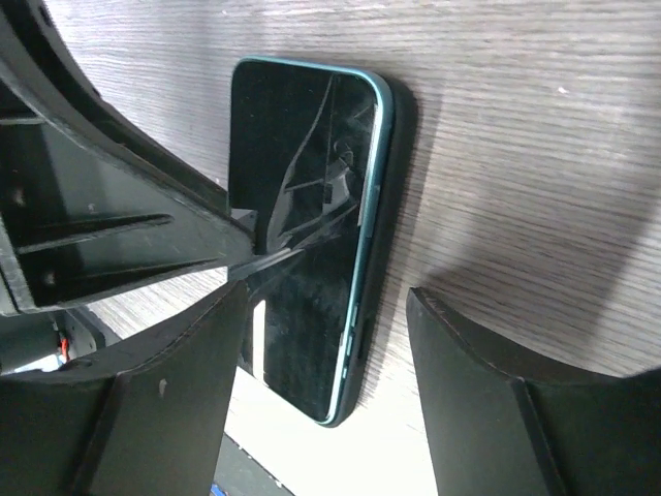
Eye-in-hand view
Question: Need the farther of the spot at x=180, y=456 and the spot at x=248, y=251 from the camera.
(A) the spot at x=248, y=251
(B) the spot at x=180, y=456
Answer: A

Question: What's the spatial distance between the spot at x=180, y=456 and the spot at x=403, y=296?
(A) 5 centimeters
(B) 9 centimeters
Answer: B

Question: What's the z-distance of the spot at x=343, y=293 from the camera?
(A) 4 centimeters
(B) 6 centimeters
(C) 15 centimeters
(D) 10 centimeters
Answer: C

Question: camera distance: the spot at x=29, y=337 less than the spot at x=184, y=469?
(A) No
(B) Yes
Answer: A

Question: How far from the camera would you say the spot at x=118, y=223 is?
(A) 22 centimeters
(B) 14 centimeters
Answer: B

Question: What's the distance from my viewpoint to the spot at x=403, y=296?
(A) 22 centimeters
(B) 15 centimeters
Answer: B

